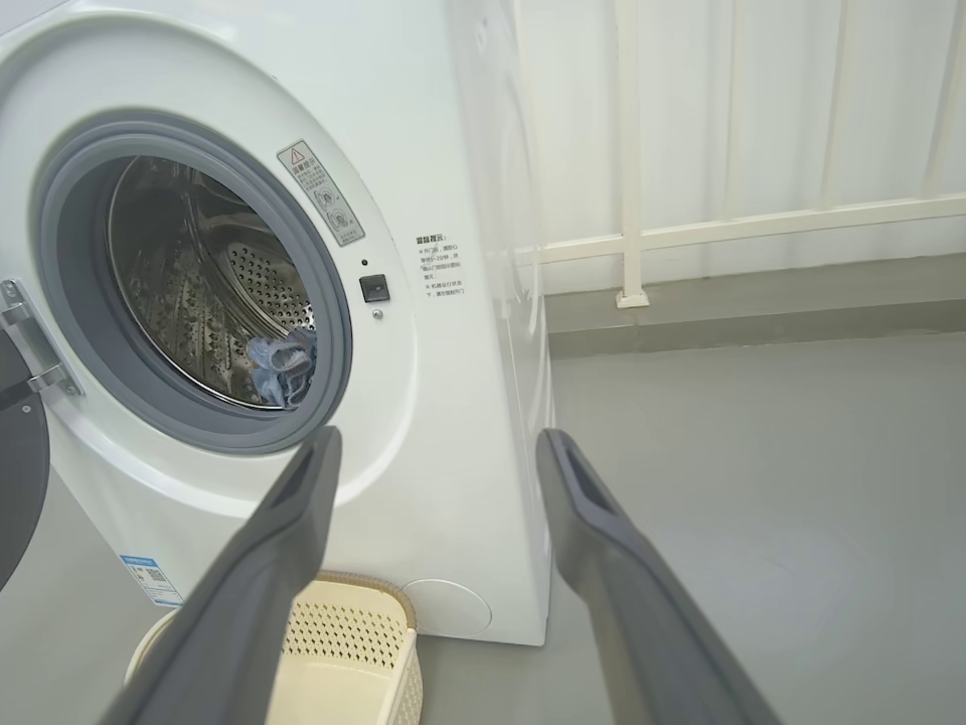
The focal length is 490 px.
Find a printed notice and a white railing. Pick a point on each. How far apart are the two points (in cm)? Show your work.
Printed notice: at (297, 157), depth: about 35.2 cm
White railing: at (932, 204), depth: about 87.6 cm
Offset in the image plane: about 108.4 cm
Depth offset = 87.6 - 35.2 = 52.4 cm
Straight-line distance = sqrt(offset in the image plane^2 + depth offset^2) = sqrt(108.4^2 + 52.4^2) = 120.4 cm
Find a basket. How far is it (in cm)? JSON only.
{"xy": [346, 683], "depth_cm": 57.0}
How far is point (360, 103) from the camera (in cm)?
31.2
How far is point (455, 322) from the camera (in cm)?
36.9
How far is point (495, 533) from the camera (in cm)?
46.0
